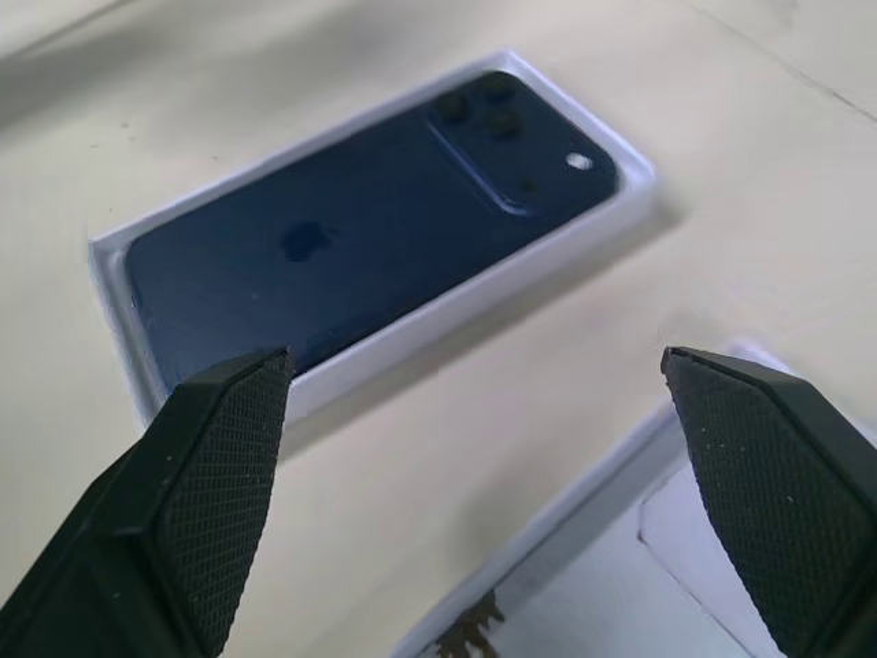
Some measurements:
Could you tell me how long the phone near (311, 257) is in the real world? Answer in mm.
Answer:
162
